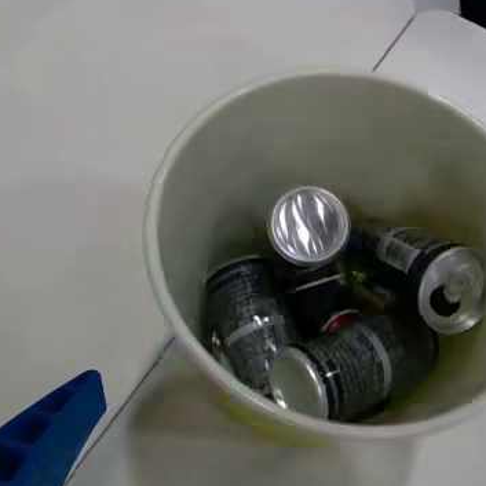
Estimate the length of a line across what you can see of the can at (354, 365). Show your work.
Physical size ≈ 4.7 cm
Endpoints: (341, 331), (372, 411)
Size in the image = √((372 - 341)² + (411 - 331)²) = 86 px
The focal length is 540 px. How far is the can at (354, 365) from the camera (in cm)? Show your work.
Distance from the camera = focal length × physical size / size in the image = 540 × 4.7 / 86 = 29.5 cm
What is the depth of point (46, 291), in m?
0.457
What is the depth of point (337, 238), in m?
0.339
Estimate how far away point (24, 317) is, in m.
0.443
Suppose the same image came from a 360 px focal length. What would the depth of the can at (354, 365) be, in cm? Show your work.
Distance from the camera = focal length × physical size / size in the image = 360 × 4.7 / 86 = 19.7 cm
